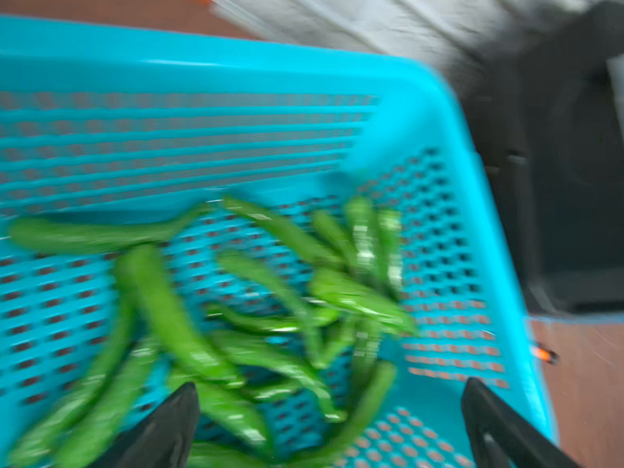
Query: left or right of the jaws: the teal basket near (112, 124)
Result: Left.
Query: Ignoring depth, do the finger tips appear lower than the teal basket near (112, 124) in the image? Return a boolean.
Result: True.
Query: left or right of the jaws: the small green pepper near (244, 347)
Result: Left.
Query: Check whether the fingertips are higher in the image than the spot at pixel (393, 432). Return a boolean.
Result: True.
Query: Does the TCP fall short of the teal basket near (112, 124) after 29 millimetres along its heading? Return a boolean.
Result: True
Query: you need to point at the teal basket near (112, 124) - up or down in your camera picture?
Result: Up.
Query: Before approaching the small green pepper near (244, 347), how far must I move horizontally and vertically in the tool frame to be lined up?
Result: 56 millimetres to the left and 47 millimetres down.
